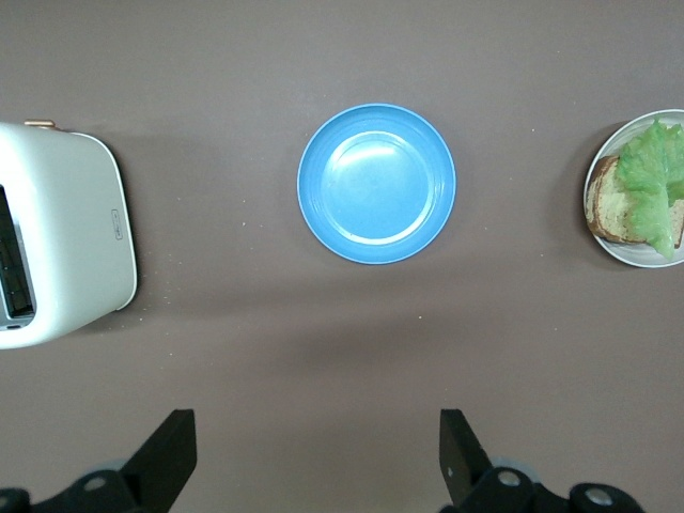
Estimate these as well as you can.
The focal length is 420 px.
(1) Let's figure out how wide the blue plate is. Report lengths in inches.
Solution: 7.8 inches.
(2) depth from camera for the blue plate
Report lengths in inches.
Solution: 21.0 inches.
